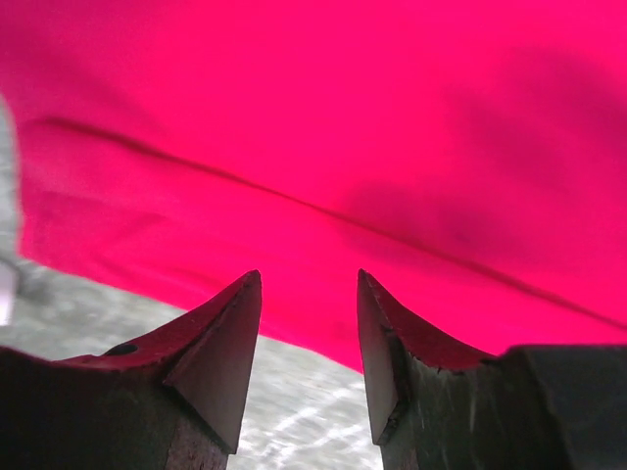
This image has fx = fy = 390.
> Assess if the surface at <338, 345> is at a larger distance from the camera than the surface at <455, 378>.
yes
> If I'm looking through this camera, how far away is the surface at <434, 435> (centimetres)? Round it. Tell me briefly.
It's roughly 6 cm from the lens.
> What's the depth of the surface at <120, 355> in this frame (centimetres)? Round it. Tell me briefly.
7 cm or so.
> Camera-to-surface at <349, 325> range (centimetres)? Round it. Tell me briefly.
That's 23 cm.
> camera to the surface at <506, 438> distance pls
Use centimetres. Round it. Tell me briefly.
Roughly 4 cm from the viewpoint.
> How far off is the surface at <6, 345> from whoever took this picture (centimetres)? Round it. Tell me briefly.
It's about 30 cm away.
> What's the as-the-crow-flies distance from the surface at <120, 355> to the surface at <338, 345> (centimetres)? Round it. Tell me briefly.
Roughly 18 cm.
